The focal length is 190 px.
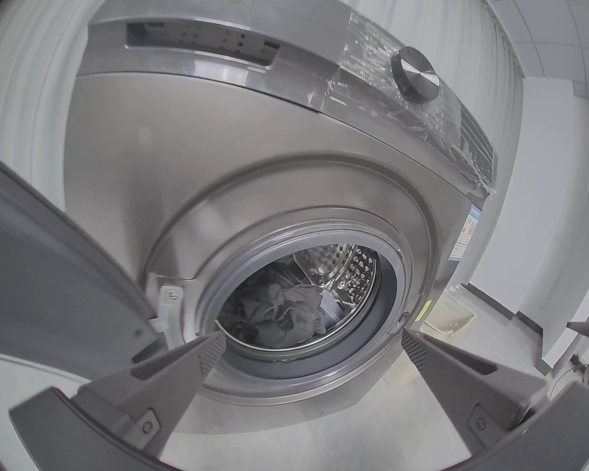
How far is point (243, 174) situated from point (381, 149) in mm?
129

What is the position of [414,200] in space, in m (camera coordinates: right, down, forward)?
(0.146, -0.044, 0.206)

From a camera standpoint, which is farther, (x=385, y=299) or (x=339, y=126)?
(x=385, y=299)

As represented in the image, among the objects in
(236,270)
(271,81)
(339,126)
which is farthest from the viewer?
(236,270)

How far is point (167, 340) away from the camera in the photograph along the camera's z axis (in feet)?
0.533

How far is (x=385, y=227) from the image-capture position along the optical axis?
0.214 m

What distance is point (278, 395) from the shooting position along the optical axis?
12.21 inches

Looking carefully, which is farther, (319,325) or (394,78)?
(319,325)

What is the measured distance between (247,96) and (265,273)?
42.8 cm

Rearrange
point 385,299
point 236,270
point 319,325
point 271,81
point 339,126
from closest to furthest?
point 271,81 < point 339,126 < point 236,270 < point 385,299 < point 319,325

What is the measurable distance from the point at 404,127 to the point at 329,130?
82 mm

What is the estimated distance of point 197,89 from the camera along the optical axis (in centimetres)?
10.7

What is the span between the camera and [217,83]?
0.109 meters

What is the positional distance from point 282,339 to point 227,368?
14.0cm

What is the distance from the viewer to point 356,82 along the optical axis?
0.410ft

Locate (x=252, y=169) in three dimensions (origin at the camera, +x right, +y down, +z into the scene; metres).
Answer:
(-0.033, -0.052, 0.146)

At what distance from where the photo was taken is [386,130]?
5.98 inches

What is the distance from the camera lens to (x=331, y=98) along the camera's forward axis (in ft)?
0.427

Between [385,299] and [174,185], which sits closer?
[174,185]

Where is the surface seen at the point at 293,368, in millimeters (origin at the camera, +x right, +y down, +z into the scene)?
(-6, 261, 327)

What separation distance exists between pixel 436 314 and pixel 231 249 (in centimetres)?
103.2

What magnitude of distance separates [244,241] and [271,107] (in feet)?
0.379

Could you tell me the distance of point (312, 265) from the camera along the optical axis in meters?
0.567
